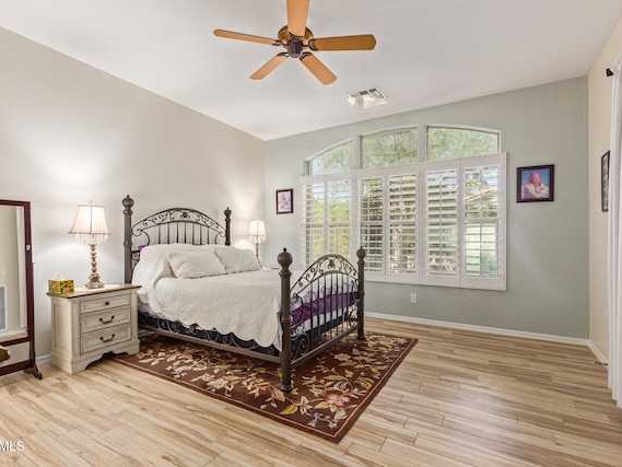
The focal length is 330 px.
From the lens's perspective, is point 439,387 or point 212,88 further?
point 212,88

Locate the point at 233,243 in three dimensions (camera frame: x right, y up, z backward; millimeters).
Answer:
(-1280, -162, -5321)

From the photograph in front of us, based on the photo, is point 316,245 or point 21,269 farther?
point 316,245

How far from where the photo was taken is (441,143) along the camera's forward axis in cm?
456

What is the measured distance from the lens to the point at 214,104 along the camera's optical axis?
438 centimetres

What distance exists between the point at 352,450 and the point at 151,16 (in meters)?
3.44

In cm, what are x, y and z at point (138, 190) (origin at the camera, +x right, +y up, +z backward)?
(-211, 52, -390)

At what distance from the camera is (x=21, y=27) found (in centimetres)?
276

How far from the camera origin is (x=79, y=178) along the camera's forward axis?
10.9ft

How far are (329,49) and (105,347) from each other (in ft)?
10.9

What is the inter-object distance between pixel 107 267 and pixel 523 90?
526 cm

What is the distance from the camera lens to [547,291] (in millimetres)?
3915

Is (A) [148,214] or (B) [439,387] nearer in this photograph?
(B) [439,387]

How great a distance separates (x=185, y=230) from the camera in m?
4.50

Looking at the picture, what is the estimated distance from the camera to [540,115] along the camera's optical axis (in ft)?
12.9

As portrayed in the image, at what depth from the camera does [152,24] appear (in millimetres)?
2692

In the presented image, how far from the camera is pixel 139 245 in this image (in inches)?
154

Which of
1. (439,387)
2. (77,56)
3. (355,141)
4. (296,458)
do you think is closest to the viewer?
(296,458)

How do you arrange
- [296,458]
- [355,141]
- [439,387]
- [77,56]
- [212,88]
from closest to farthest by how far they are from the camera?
[296,458]
[439,387]
[77,56]
[212,88]
[355,141]

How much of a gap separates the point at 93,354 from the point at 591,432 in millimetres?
3863

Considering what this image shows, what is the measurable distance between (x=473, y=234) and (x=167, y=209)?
3944mm

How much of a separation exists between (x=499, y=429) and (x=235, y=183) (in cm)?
454

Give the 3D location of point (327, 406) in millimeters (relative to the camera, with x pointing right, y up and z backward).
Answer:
(113, -1243, -2371)
